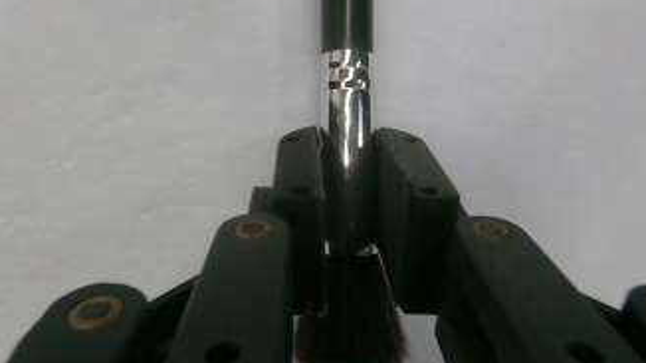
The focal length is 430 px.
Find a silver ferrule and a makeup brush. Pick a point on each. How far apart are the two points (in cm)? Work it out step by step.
Silver ferrule: at (345, 62), depth ~ 9.1 cm
Makeup brush: at (349, 342), depth ~ 9.0 cm
Difference across the image ~ 5.9 cm
Depth difference = 9.1 - 9.0 = 0.1 cm
Distance = sqrt(difference across the image**2 + depth difference**2) = sqrt(5.9**2 + 0.1**2) = 5.9 cm
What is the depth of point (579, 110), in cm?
11.4
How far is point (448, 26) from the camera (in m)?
0.110
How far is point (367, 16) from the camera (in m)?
0.093
